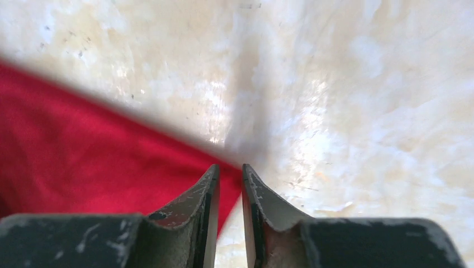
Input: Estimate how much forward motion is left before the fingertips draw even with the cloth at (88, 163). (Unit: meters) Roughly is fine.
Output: About 0.02 meters.
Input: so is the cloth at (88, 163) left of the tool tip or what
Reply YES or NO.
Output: YES.
